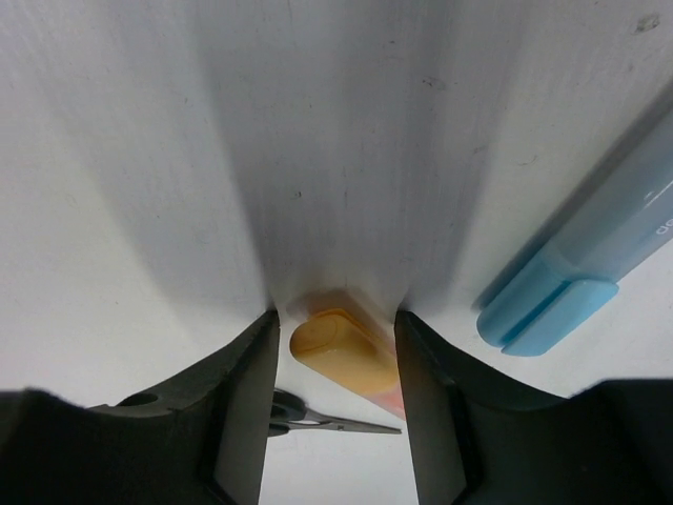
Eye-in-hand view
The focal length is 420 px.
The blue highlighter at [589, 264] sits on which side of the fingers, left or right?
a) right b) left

a) right

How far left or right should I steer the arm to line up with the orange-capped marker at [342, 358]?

0.002 m to the right

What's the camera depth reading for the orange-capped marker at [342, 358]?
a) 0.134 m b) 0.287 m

a) 0.134 m

